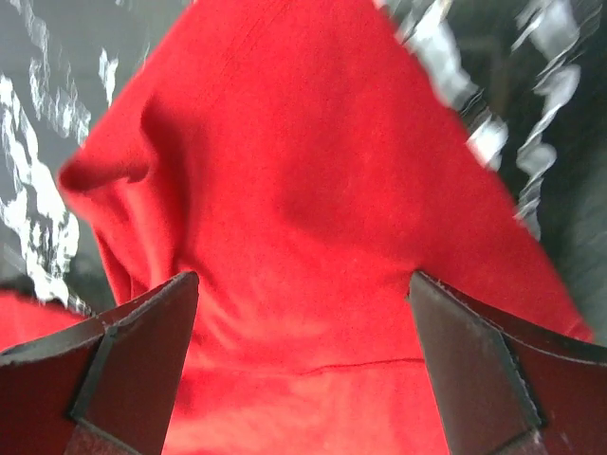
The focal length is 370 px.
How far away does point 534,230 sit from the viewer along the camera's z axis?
0.425 feet

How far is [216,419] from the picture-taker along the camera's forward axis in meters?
0.213

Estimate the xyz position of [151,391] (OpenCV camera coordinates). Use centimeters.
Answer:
(-4.4, 4.5, 10.4)

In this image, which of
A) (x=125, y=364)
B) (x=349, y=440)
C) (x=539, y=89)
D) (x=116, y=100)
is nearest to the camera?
(x=125, y=364)

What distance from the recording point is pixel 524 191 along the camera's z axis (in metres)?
0.126

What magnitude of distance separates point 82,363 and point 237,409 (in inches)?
6.01

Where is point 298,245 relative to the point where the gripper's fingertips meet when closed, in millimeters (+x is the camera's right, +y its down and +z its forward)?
(-2, -14, 3)

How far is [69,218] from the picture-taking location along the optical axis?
206 mm

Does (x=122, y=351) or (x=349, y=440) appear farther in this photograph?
(x=349, y=440)

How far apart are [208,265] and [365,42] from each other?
11.3cm

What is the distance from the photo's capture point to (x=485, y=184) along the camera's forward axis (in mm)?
128

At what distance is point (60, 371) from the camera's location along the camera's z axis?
0.066 metres

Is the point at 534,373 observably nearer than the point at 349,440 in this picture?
Yes

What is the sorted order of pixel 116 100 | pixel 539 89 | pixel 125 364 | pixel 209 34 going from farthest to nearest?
pixel 116 100, pixel 209 34, pixel 539 89, pixel 125 364

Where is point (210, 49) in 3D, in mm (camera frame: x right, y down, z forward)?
(-37, -69, 140)

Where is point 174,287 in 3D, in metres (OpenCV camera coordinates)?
(-0.044, 0.019, 0.124)

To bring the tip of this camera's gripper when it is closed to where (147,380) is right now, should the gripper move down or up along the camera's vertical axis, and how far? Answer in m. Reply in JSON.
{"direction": "down", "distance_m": 0.022}

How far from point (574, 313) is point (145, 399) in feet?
0.475

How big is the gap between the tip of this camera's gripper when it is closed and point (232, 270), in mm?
36

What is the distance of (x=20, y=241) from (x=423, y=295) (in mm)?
239

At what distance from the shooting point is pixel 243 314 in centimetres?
17.1

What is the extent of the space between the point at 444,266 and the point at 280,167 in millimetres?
73

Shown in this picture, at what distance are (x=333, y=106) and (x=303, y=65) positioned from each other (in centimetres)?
1.7

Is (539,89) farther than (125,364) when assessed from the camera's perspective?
Yes

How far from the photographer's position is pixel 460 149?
0.416ft

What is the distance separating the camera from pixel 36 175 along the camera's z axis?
0.203 meters

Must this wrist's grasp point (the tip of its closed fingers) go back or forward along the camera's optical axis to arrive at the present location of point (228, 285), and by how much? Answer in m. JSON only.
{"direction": "forward", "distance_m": 0.021}
